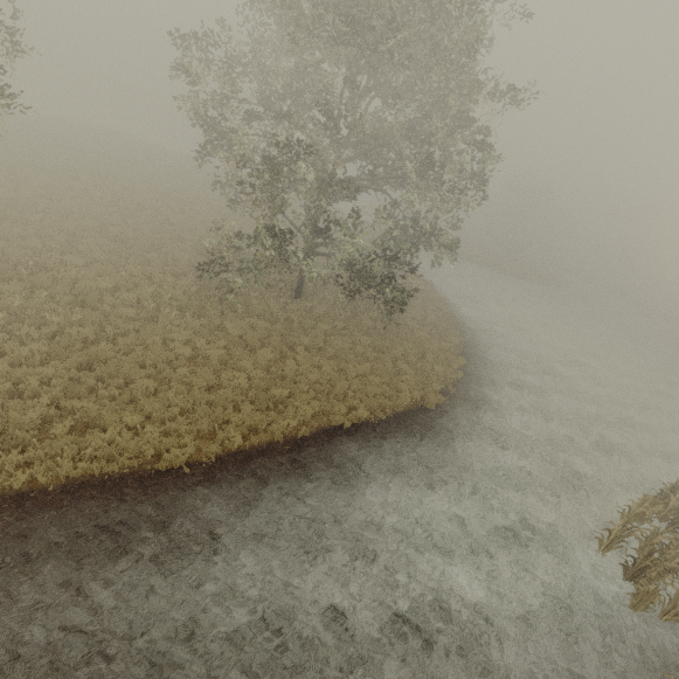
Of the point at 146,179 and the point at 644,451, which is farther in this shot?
the point at 146,179

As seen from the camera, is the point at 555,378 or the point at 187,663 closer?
the point at 187,663

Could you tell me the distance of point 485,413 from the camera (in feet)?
58.4

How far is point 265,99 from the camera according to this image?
16.7m

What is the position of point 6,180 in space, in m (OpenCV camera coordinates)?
(-19.46, -9.30, 22.19)

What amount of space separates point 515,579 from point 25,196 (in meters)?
29.0

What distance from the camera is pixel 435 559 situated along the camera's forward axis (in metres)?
10.5

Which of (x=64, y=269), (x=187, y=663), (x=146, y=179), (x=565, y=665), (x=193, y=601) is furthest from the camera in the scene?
(x=146, y=179)

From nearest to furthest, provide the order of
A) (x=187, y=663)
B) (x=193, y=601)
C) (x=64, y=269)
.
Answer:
(x=187, y=663), (x=193, y=601), (x=64, y=269)

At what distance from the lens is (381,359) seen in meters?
18.1

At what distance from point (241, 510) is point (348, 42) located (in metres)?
14.7

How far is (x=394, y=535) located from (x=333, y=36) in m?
15.3

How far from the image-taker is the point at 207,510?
31.3ft

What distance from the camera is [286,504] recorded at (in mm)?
10395

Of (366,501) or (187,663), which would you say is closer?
(187,663)

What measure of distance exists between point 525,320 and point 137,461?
3361cm

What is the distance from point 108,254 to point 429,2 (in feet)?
56.8

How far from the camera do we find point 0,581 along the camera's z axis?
7.18 metres

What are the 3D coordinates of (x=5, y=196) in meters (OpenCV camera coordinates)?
(-17.91, -7.65, 20.36)

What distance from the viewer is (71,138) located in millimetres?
34831

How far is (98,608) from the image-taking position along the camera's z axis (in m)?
7.31
